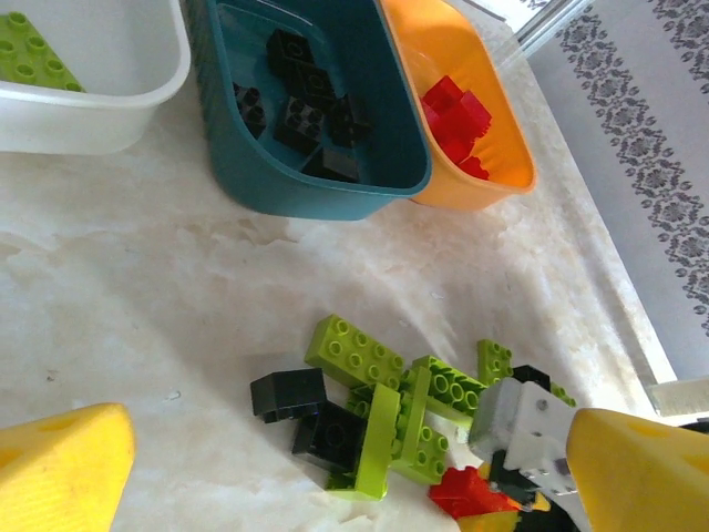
Trimming one side off the image so that the red lego located at (463, 495) is cut out, which side goes, the right or left? Answer: right
Suppose the camera faces due south. Is the red lego located at (463, 495) on the east or west side of the eight-stud lime brick located at (348, 355)? Answer: west
